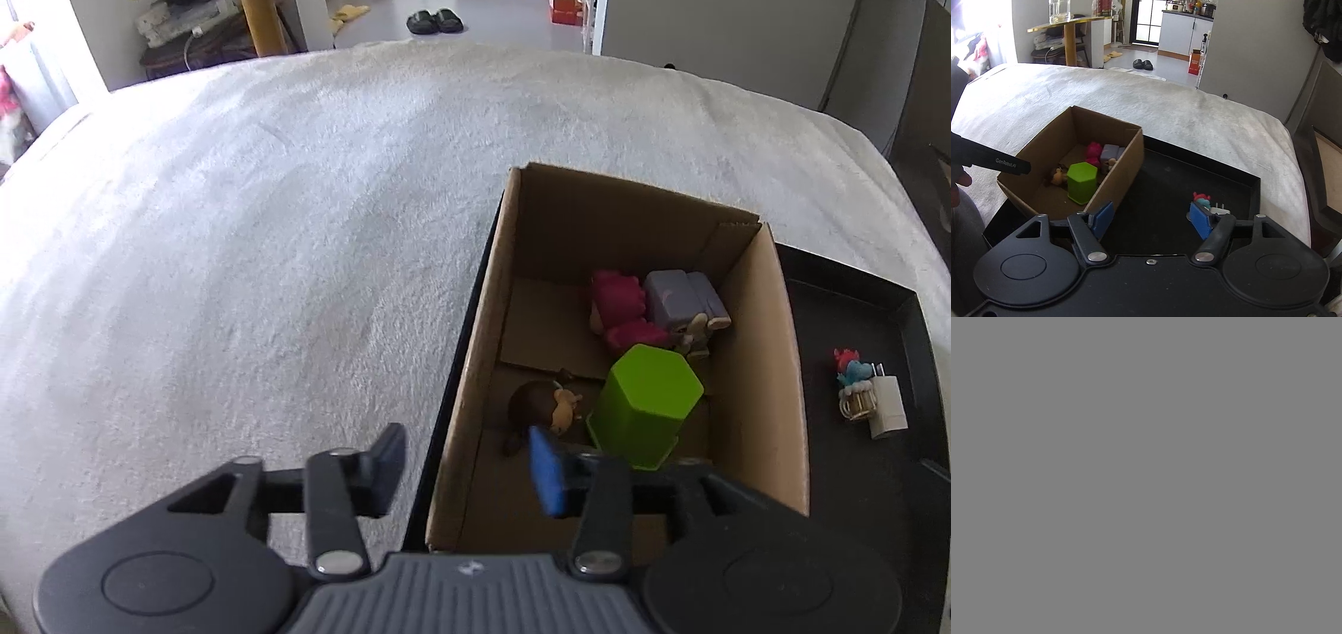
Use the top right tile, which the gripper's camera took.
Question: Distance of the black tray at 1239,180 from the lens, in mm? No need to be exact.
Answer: Approx. 339 mm.

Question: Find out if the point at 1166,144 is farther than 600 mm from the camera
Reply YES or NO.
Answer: NO.

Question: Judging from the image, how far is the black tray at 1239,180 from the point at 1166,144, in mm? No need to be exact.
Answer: Approx. 167 mm.

